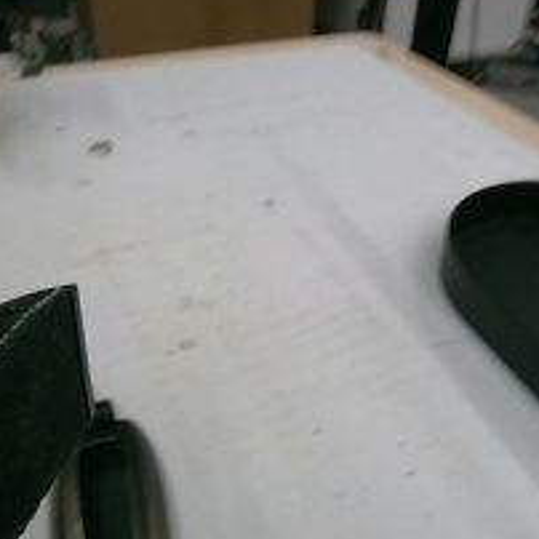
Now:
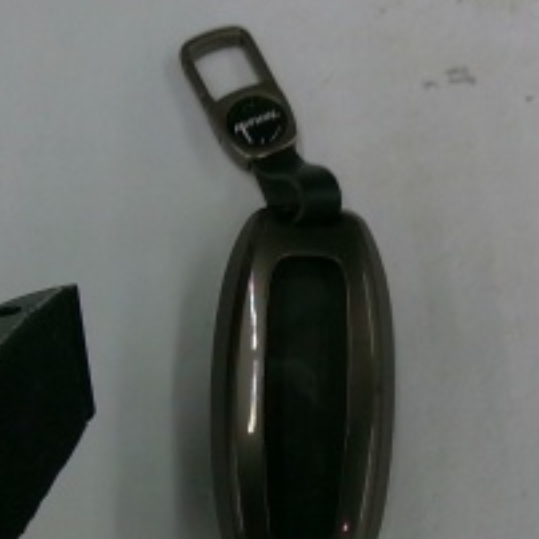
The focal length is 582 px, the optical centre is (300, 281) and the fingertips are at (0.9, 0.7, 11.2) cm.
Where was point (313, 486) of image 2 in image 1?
out of view
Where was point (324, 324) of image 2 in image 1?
[118, 490]
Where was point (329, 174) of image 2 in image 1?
[107, 400]
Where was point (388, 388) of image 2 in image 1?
[168, 505]
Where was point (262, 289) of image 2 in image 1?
[75, 470]
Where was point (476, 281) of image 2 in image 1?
[216, 440]
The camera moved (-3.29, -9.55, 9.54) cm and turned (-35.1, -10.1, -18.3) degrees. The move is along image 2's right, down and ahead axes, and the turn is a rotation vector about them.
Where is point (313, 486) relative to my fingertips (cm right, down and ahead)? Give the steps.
In image 1: out of view, so can't triangulate
Estimated depth ≈ 12.3 cm
Right of the camera = (x - centre x) · depth / focal length = (313 - 300) · 12.3 / 582 = 0.3 cm
Down from the camera = (y - centre y) · depth / focal length = (486 - 281) · 12.3 / 582 = 4.3 cm
From the fingertips = (right, down, depth) - fingertips = (0.3, 4.3, 12.3) - (0.9, 0.7, 11.2) = (-0.6, 3.6, 1.1) cm
Between the fingers? no
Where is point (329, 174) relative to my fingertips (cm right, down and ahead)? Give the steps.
In image 1: (107, 400)
Lens distortion: small
Corrected for the turn = (107, 400) rotated by (35.1, 10.1, 18.3) degrees = (236, -21)
Disparity in y = -21 - 174 = -195 px
Pixels from centre = -21 - 281 = -302 px
Depth = (focal length · move down - pixels from centre · move ahead) / disparity = (582 · (-9.55) - (-302) · 9.54) / (-195) = (-5558.1 - (-2881.08)) / (-195) = -2677.02 / (-195) = 13.7 cm
Right of the camera = (x - centre x) · depth / focal length = (329 - 300) · 13.7 / 582 = 0.7 cm
Down from the camera = (y - centre y) · depth / focal length = (174 - 281) · 13.7 / 582 = -2.5 cm
From the fingertips = (right, down, depth) - fingertips = (0.7, -2.5, 13.7) - (0.9, 0.7, 11.2) = (-0.2, -3.2, 2.5) cm
Between the fingers? no
